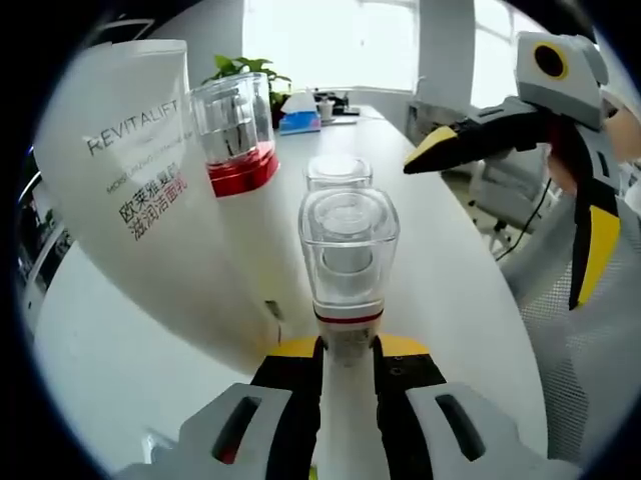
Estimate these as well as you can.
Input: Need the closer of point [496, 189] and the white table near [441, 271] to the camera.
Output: the white table near [441, 271]
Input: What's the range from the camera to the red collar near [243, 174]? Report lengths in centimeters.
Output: roughly 7.5 centimeters
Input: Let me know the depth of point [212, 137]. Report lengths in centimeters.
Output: roughly 6.3 centimeters
